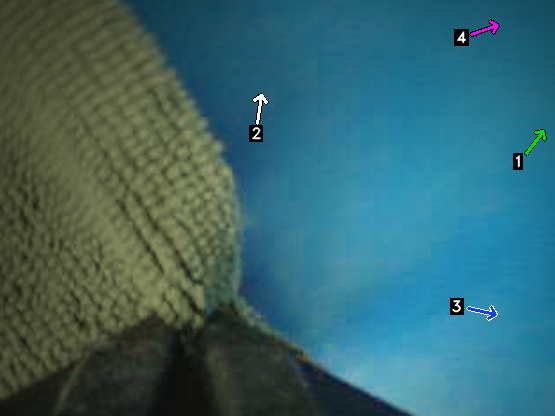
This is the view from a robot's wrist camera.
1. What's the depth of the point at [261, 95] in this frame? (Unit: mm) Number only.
160
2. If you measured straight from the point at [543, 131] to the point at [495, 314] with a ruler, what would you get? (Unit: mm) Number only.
26
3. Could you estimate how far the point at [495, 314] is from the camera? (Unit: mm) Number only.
167
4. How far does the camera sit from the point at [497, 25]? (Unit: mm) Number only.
161
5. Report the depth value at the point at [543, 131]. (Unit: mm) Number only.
164
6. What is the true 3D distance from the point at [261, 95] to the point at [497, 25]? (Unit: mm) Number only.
33
